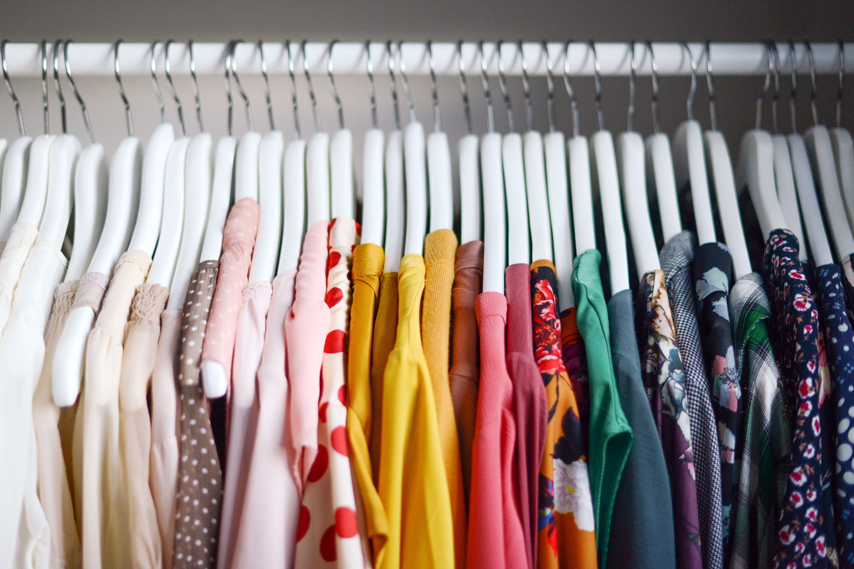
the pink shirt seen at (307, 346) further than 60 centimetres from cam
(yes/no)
no

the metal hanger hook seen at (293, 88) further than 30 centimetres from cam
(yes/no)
yes

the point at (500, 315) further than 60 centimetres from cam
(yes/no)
no

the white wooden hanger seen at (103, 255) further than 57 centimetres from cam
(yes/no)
no

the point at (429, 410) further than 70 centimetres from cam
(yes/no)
no

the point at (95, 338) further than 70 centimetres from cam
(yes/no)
no

